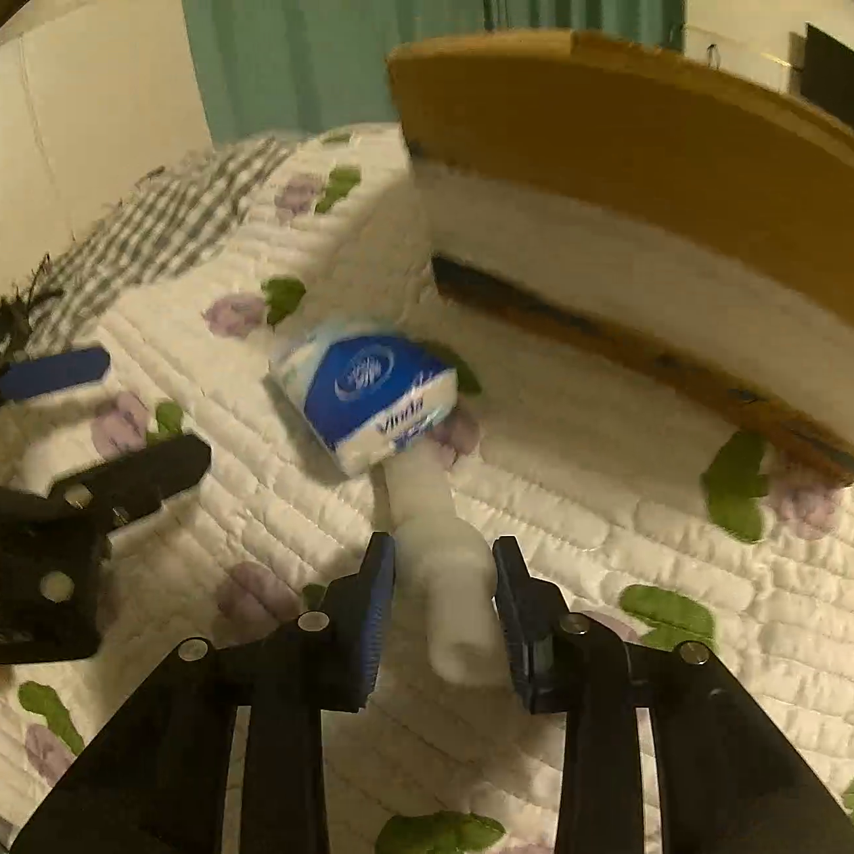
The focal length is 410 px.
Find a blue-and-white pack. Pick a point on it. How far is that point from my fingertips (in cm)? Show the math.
Where the fingertips would meet: at (446, 552), depth ~ 12.9 cm
Blue-and-white pack: at (365, 387), depth ~ 13.8 cm
Ahead = object depth - fingertip depth = 13.8 - 12.9 = 0.9 cm
Right of the fingertips ~ -2.8 cm
Down from the fingertips ~ -5.5 cm
Distance = sqrt(ahead**2 + right**2 + down**2) = sqrt(0.9**2 + (-2.8)**2 + (-5.5)**2) = 6.2 cm
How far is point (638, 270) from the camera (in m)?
0.101
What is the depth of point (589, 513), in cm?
13.6
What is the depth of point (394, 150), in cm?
23.1
